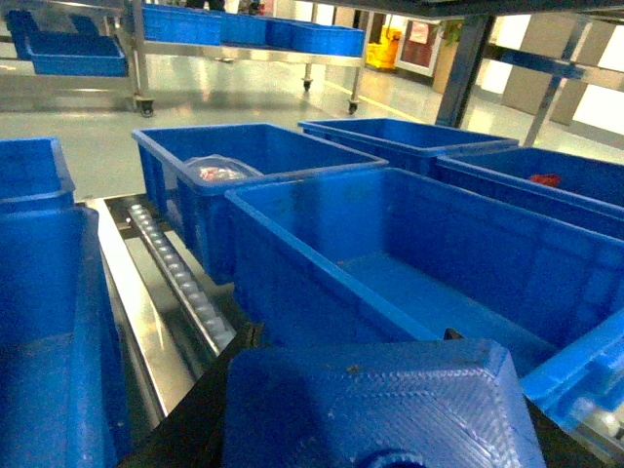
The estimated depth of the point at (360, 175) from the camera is 0.660 metres.
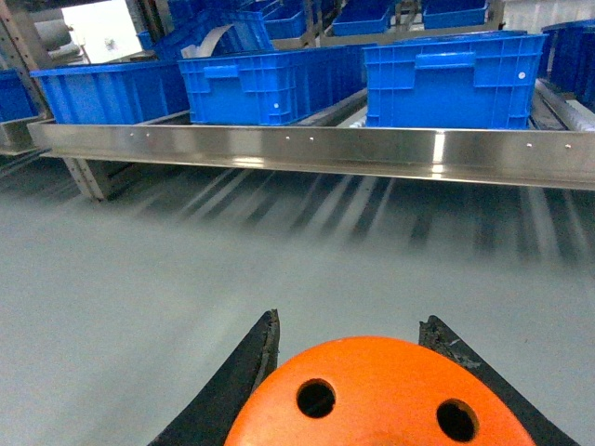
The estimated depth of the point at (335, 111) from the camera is 0.984 metres.
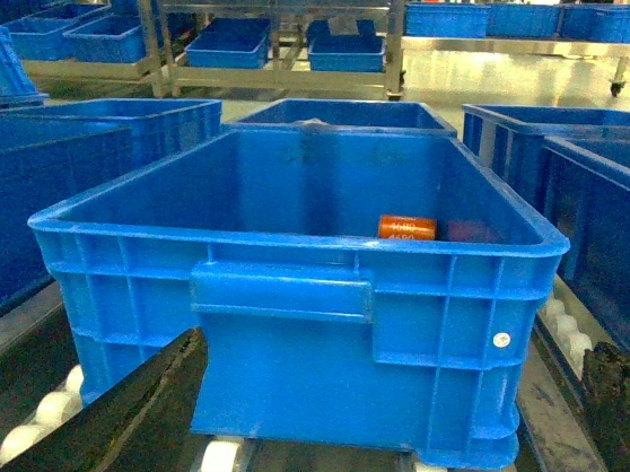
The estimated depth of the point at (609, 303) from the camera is 0.472 metres.
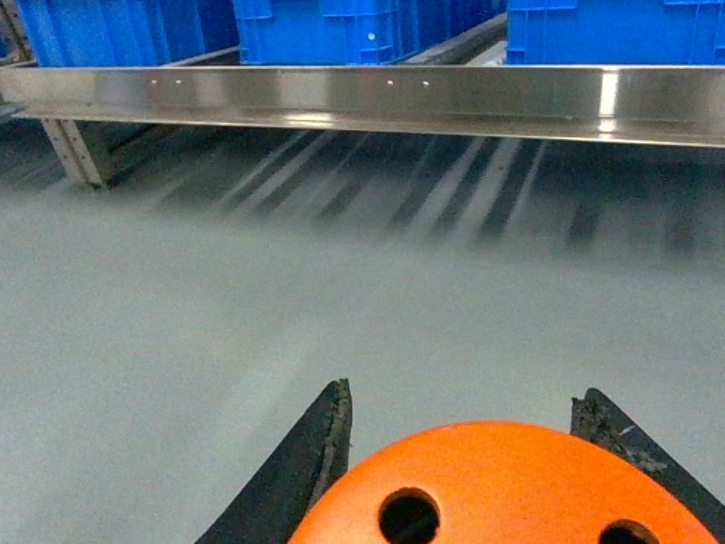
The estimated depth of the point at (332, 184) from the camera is 1.484 metres.
